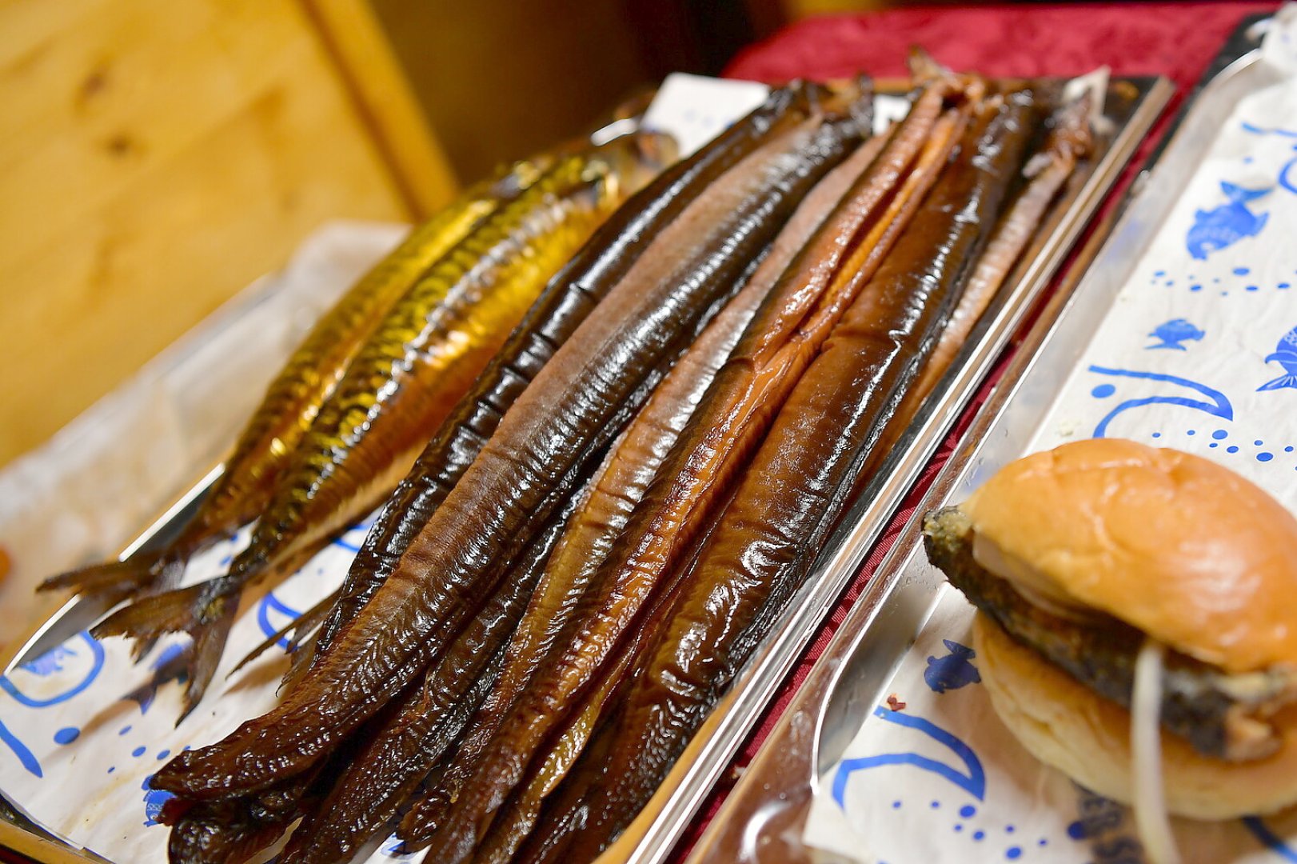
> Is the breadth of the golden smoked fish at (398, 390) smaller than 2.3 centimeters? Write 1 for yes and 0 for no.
0
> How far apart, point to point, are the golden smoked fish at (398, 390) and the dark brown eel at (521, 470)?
about 13.0 centimeters
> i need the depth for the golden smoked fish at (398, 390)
about 54.9 centimeters
